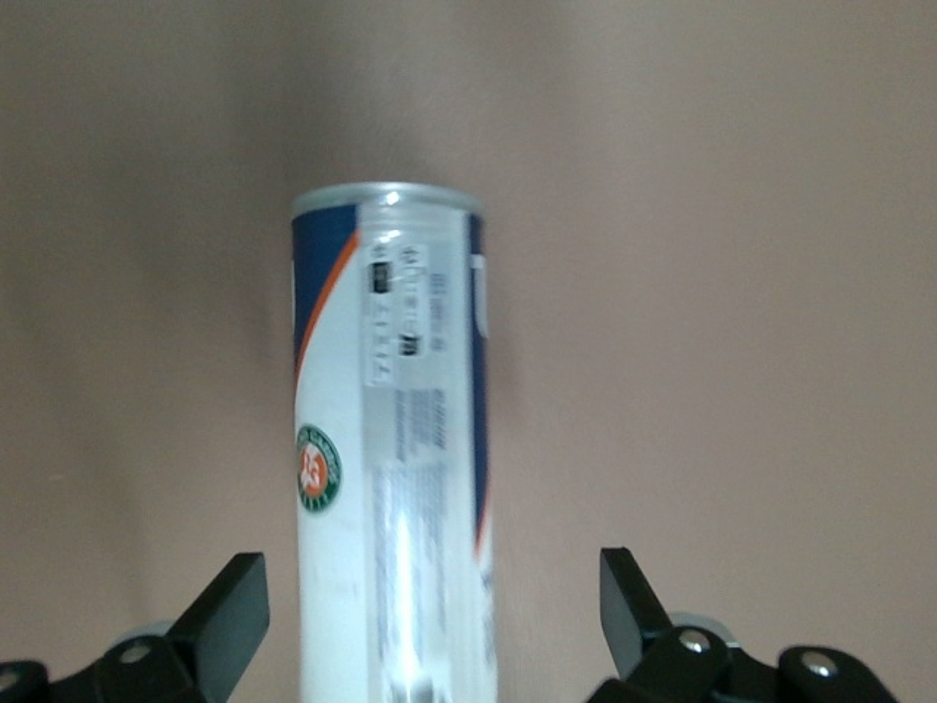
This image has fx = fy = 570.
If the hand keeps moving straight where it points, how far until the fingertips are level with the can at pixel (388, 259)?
About 1.8 cm.
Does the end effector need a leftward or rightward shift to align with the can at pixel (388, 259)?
Left.
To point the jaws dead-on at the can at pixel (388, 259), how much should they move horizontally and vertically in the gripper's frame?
Left by 1.4 cm; up by 8.7 cm.
